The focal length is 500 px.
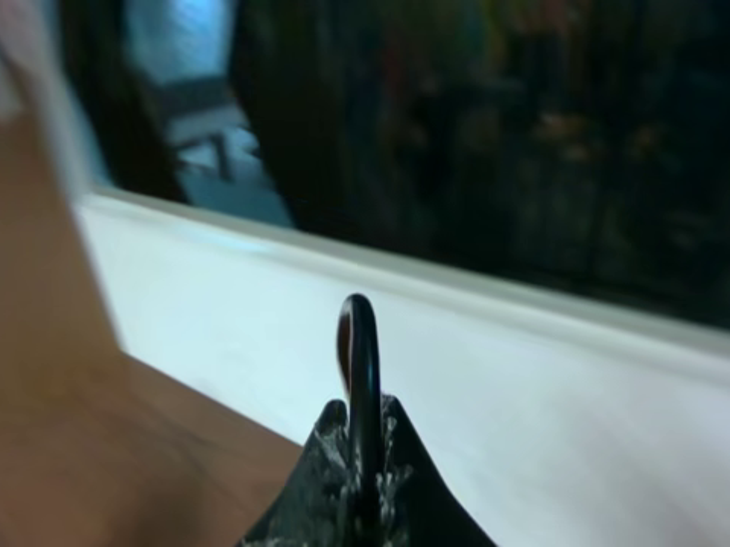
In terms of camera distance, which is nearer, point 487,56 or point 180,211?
point 487,56

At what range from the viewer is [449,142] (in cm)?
66.9

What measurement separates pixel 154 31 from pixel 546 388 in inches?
31.74

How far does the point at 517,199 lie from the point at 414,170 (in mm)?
152

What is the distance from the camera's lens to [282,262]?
681mm

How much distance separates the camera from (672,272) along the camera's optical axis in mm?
588

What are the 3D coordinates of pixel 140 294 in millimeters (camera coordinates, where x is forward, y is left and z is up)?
(927, 427, -39)

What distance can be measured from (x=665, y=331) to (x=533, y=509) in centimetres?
28.8

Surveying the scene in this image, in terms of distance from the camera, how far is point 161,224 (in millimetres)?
806

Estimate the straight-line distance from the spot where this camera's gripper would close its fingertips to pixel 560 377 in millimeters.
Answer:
475

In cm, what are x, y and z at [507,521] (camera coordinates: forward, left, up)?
(64.2, -18.4, -32.2)

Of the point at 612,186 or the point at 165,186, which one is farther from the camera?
the point at 165,186

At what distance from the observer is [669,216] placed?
1.868ft

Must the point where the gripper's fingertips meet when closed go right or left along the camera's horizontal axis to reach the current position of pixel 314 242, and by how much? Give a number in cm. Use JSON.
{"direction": "left", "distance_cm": 6.9}

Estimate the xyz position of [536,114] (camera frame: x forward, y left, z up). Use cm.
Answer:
(60.1, -20.7, 19.3)

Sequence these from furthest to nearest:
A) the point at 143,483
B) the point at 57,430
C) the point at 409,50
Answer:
the point at 57,430
the point at 143,483
the point at 409,50

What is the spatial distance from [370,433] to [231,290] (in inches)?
28.49

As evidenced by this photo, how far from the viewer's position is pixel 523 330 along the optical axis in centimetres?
51.8

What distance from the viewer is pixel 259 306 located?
74.5cm

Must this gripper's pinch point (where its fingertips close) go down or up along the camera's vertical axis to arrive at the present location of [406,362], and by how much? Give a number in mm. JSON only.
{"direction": "down", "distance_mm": 77}

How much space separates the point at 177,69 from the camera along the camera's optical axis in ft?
2.67

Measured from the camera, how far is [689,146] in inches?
21.11

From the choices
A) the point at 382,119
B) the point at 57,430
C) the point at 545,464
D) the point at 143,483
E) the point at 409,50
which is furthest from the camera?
the point at 57,430

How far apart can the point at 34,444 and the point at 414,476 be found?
103.3 centimetres

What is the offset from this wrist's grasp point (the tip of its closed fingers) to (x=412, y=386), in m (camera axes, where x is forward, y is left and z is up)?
(0.538, -0.063, -0.110)

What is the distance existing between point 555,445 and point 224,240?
0.52 m

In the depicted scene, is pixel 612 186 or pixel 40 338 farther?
pixel 40 338
